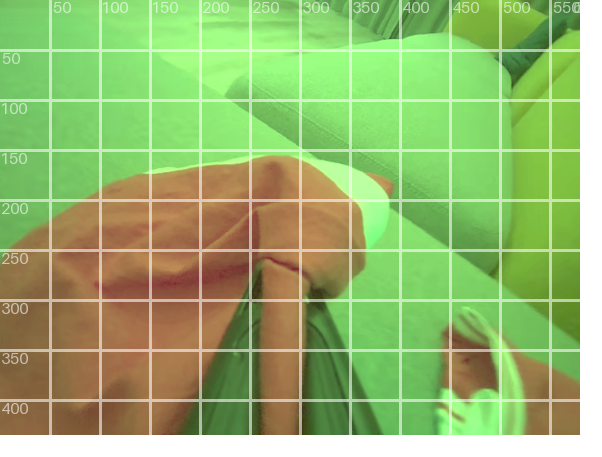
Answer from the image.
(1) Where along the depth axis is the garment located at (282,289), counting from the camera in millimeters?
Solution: approx. 73 mm
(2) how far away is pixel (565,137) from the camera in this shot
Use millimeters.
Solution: approx. 636 mm
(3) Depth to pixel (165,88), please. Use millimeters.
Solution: approx. 340 mm
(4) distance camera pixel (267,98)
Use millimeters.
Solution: approx. 526 mm
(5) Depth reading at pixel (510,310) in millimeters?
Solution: approx. 278 mm
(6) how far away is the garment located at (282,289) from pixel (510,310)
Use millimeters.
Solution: approx. 302 mm
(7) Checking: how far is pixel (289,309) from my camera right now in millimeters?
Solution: approx. 70 mm
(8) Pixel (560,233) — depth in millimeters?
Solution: approx. 414 mm
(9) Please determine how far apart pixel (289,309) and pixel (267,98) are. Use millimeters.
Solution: approx. 510 mm
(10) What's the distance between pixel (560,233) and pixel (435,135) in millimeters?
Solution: approx. 251 mm
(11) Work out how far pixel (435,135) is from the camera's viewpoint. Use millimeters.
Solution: approx. 561 mm
